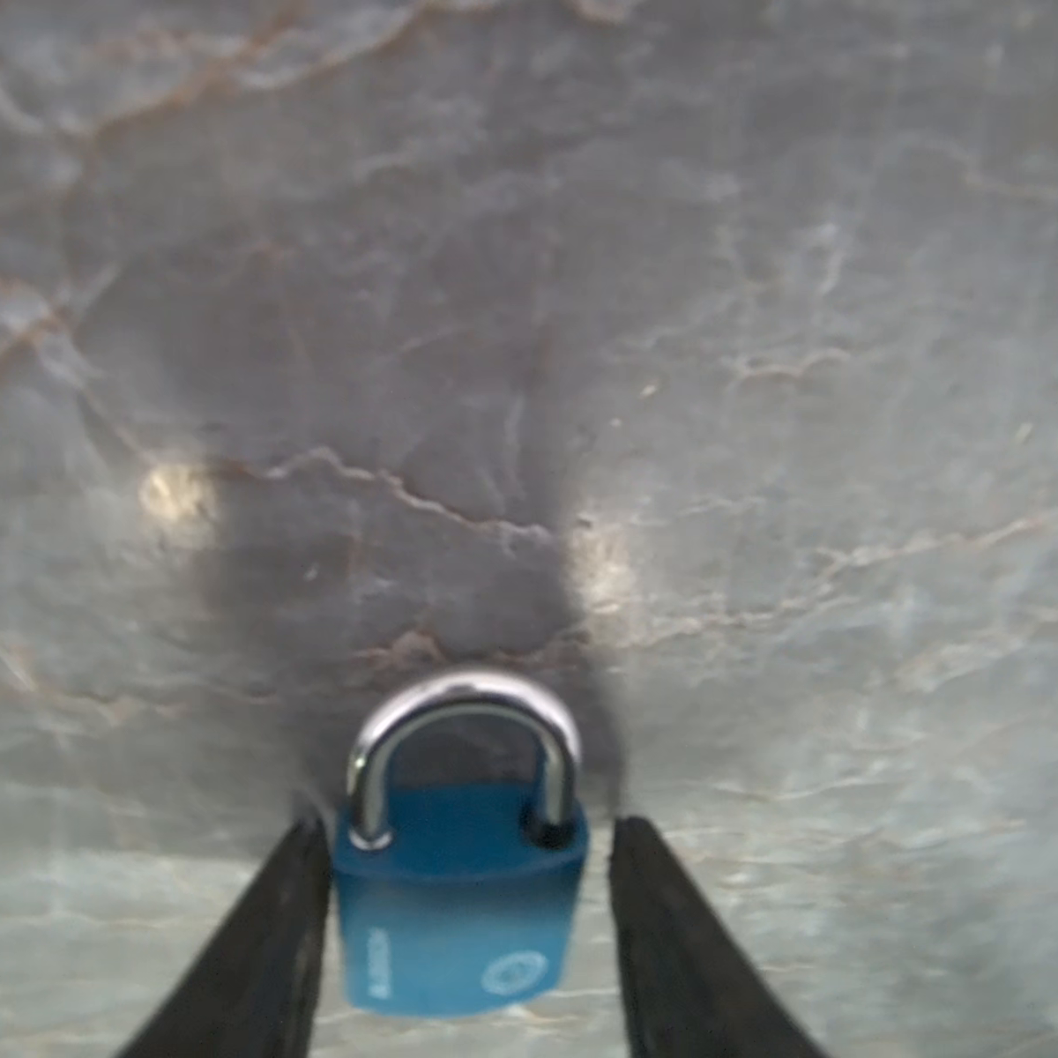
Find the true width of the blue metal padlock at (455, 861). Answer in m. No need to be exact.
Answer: about 0.04 metres
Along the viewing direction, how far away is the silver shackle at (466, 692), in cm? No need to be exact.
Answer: about 8 centimetres
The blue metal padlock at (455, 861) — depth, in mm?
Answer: about 87 millimetres
